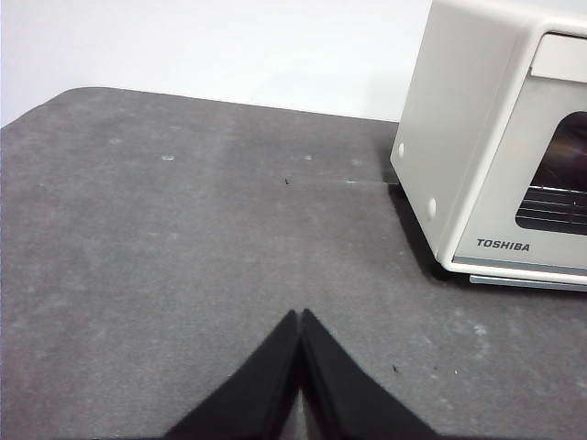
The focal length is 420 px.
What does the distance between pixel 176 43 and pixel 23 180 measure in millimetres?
352

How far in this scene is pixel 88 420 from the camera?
8.58 inches

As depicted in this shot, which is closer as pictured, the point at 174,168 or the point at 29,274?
the point at 29,274

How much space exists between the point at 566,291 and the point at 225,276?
0.297 m

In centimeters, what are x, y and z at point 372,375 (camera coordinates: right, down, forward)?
(4.6, 9.8, 26.5)

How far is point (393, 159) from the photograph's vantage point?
1.574ft

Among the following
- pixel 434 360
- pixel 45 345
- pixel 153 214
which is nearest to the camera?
pixel 45 345

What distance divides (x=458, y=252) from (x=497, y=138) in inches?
3.68

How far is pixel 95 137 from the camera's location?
1.711ft

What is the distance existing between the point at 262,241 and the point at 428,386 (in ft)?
0.596

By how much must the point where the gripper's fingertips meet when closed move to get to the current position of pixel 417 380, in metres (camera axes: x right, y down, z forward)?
(0.074, 0.073, 0.143)

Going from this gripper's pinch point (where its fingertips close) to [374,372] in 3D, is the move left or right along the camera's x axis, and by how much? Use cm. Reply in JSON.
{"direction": "right", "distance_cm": 4.6}

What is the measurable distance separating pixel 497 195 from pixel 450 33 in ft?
0.473

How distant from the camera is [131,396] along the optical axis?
0.762ft

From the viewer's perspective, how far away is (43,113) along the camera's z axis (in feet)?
1.867

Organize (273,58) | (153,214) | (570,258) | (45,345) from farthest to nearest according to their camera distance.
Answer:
(273,58)
(153,214)
(570,258)
(45,345)

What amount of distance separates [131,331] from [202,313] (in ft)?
0.151

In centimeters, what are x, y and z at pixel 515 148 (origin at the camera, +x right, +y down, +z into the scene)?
(14.0, -4.7, 27.3)

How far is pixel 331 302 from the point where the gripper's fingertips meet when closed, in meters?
0.199

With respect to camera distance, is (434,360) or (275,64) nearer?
(434,360)

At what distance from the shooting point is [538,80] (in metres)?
0.248

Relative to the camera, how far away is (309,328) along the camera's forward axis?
106 mm

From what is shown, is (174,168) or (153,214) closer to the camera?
(153,214)

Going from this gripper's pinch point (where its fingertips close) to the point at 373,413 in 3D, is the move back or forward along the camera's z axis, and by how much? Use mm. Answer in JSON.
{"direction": "back", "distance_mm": 54}

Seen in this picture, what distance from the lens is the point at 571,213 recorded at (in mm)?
315

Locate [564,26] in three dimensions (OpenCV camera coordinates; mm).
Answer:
(147, -108, 231)

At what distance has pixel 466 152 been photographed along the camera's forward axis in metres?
0.299
